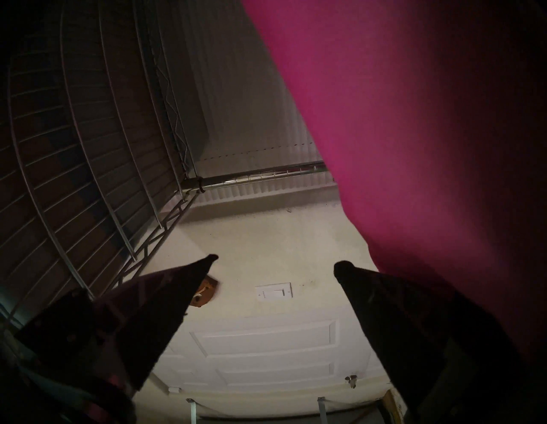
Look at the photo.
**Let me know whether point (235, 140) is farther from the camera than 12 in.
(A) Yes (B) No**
(A)

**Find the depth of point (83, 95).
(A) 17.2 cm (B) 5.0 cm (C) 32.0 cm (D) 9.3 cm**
(A)

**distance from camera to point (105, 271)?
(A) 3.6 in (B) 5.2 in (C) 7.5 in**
(C)

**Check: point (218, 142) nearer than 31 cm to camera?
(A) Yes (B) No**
(B)

